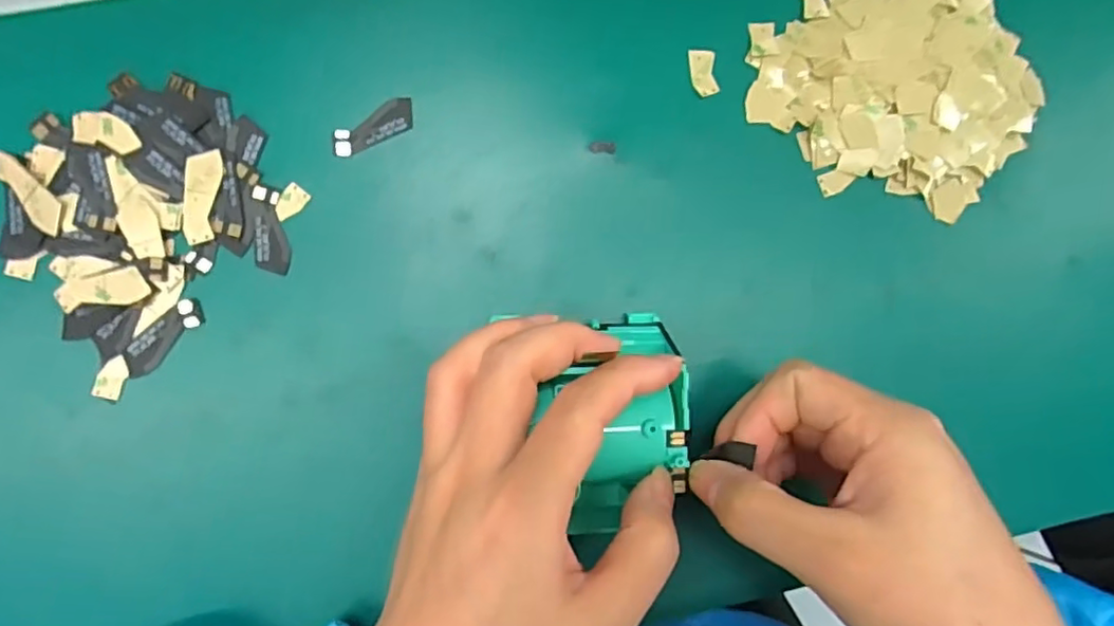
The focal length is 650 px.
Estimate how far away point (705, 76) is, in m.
0.28
